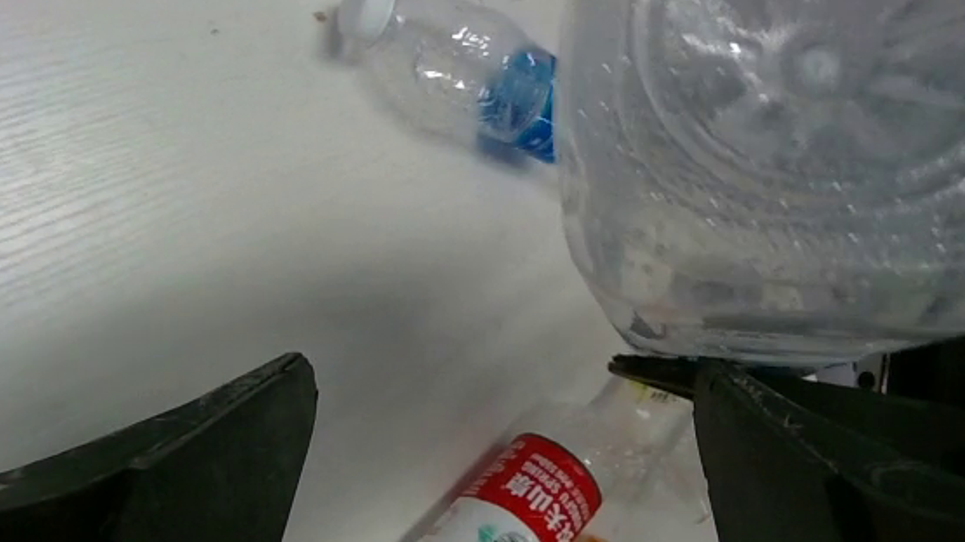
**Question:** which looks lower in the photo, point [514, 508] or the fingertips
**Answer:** Point [514, 508].

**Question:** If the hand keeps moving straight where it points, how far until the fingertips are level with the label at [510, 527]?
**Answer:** 0.045 m.

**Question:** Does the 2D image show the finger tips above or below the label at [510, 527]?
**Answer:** Above.

